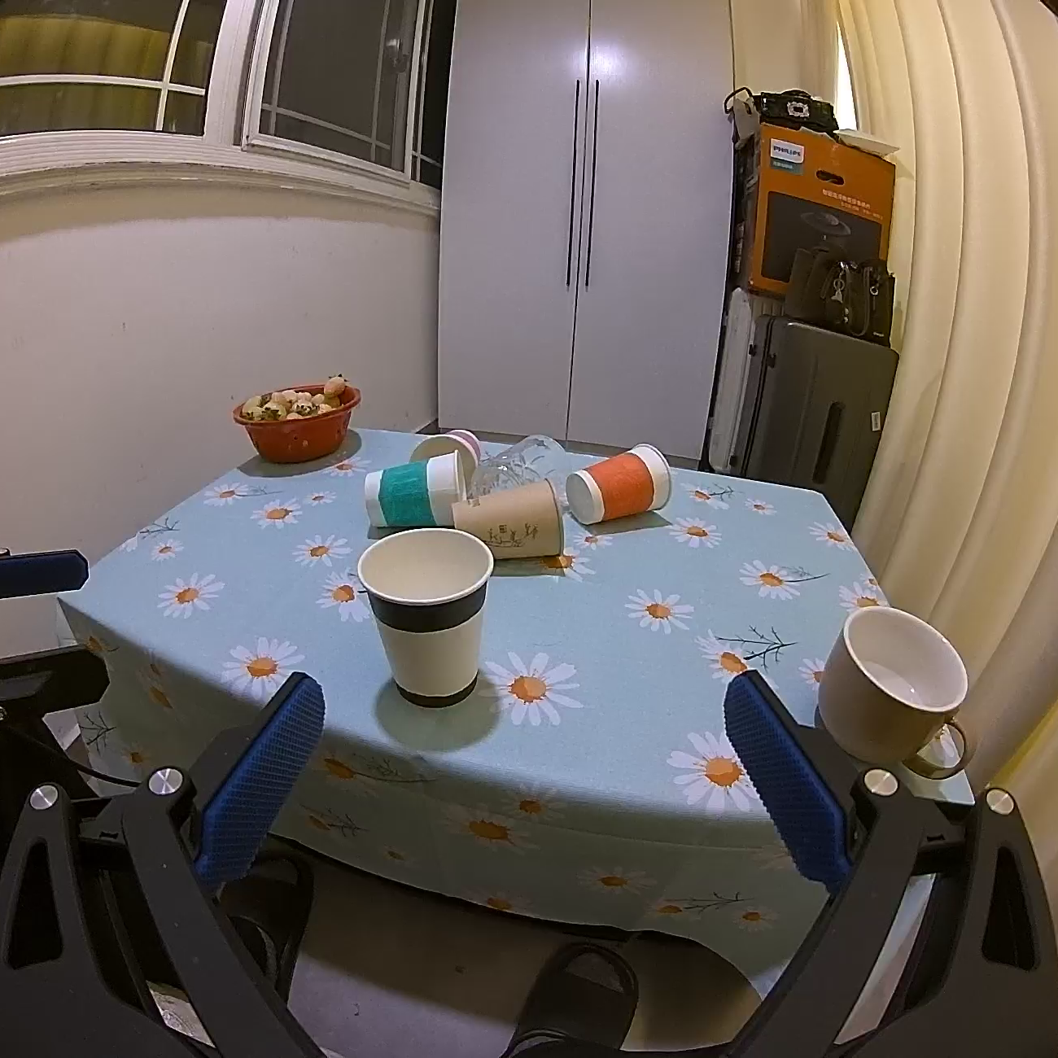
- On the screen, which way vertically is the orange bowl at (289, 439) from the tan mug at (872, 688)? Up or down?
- up
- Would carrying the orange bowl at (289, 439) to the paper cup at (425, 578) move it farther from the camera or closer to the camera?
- closer
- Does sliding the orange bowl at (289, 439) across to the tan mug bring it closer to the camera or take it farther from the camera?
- closer
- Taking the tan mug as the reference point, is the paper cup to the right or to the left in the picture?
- left
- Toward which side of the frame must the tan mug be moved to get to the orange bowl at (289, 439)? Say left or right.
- left
